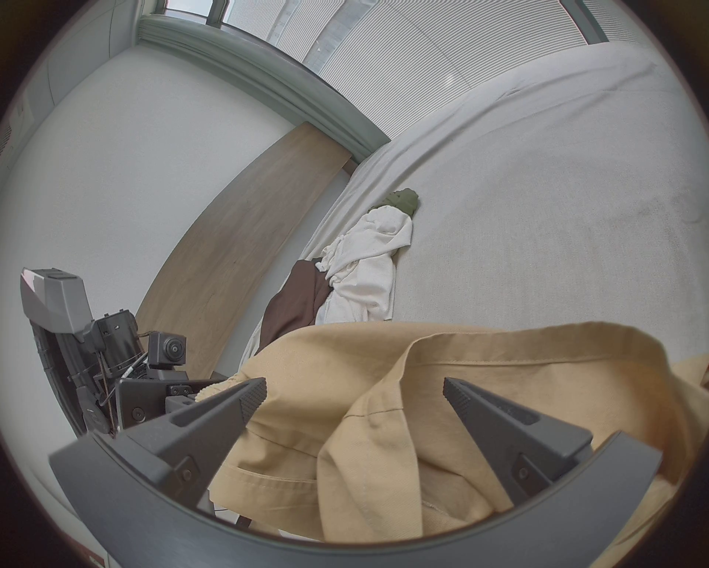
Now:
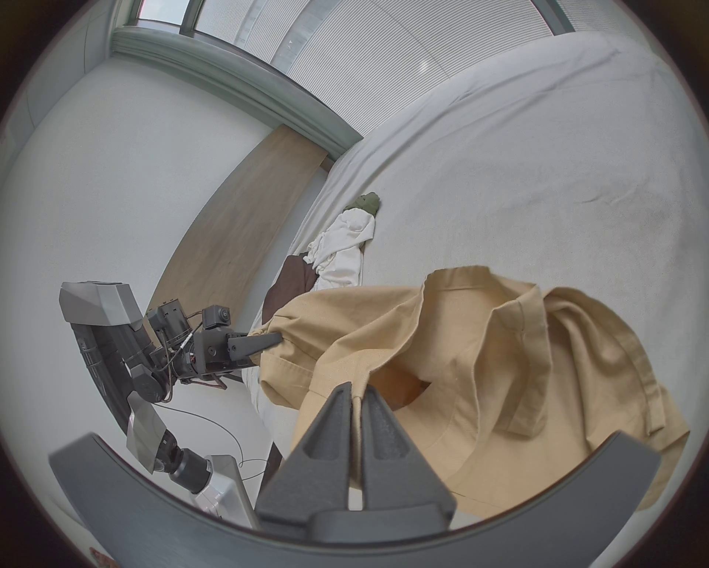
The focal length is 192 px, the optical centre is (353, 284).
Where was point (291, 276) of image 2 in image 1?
[299, 286]
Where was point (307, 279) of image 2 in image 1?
[317, 292]
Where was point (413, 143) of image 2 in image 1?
[456, 137]
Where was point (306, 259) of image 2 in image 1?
[319, 265]
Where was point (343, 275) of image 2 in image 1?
[367, 293]
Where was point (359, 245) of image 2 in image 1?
[391, 253]
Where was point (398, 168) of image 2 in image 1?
[440, 163]
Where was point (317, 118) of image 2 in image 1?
[343, 116]
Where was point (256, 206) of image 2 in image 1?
[270, 203]
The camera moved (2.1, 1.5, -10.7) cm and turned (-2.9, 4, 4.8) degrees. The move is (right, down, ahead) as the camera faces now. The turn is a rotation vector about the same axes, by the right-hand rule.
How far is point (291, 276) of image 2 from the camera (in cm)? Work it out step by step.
Match in image 1: (299, 286)
Lens distortion: small
Corrected for the turn = (299, 286) rotated by (2.9, -4, -4.8) degrees = (284, 281)
Disparity in x = 284 - 291 = -7 px, too small to triangulate
Depth by eye ≈ 52.8 cm
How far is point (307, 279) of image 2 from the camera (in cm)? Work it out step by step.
Match in image 1: (317, 292)
Lens distortion: small
Corrected for the turn = (317, 292) rotated by (2.9, -4, -4.8) degrees = (303, 286)
Disparity in y = 286 - 279 = 7 px, too small to triangulate
Depth by eye ≈ 47.3 cm
